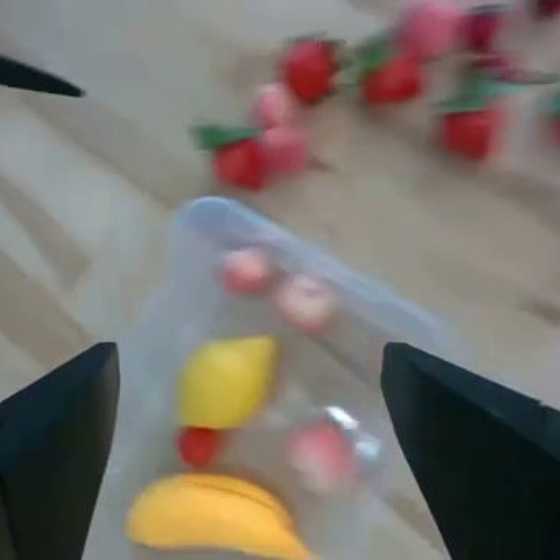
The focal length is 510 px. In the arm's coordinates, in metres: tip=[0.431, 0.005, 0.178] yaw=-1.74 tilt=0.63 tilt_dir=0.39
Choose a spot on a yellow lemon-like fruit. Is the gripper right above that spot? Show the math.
Yellow lemon-like fruit: at (227, 374)
Going straight down, the gripper lands at: (358, 363)
Offset right in the image ≈ -0.062 m
Offset up in the image ≈ -0.006 m
Image right, in the arm's axes = (cos(yaw), sin(yaw)) = (cos(-1.74), sin(-1.74)) = (-0.168, -0.986)
Image up, in the arm's axes = (-sin(yaw), cos(yaw)) = (0.986, -0.168)
Move = offset right × image right + offset up × image up = -0.062 × (-0.168, -0.986) + (-0.006) × (0.986, -0.168) = (0.004, 0.062) m
Target = tip + move = (0.431, 0.005) + (0.004, 0.062) = (0.435, 0.067) m
Length of the move = √(0.004² + 0.062²) = 0.062 m
Lined up (within 0.02 m)? 0.062 ≥ 0.02, so no
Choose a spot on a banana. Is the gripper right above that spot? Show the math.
Banana: at (196, 511)
Going straight down, the gripper lands at: (358, 363)
Offset right in the image ≈ -0.080 m
Offset up in the image ≈ -0.074 m
Image right, in the arm's axes = (cos(yaw), sin(yaw)) = (cos(-1.74), sin(-1.74)) = (-0.168, -0.986)
Image up, in the arm's axes = (-sin(yaw), cos(yaw)) = (0.986, -0.168)
Move = offset right × image right + offset up × image up = -0.080 × (-0.168, -0.986) + (-0.074) × (0.986, -0.168) = (-0.060, 0.091) m
Target = tip + move = (0.431, 0.005) + (-0.060, 0.091) = (0.371, 0.096) m
Length of the move = √((-0.060)² + 0.091²) = 0.109 m
Lined up (within 0.02 m)? 0.109 ≥ 0.02, so no
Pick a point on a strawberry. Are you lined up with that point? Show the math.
Strawberry: at (307, 64)
Going straight down, the gripper lands at: (358, 363)
Offset right in the image ≈ -0.017 m
Offset up in the image ≈ 0.164 m
Image right, in the arm's axes = (cos(yaw), sin(yaw)) = (cos(-1.74), sin(-1.74)) = (-0.168, -0.986)
Image up, in the arm's axes = (-sin(yaw), cos(yaw)) = (0.986, -0.168)
Move = offset right × image right + offset up × image up = -0.017 × (-0.168, -0.986) + 0.164 × (0.986, -0.168) = (0.165, -0.011) m
Target = tip + move = (0.431, 0.005) + (0.165, -0.011) = (0.596, -0.006) m
Length of the move = √(0.165² + (-0.011)²) = 0.165 m
Lined up (within 0.02 m)? 0.165 ≥ 0.02, so no
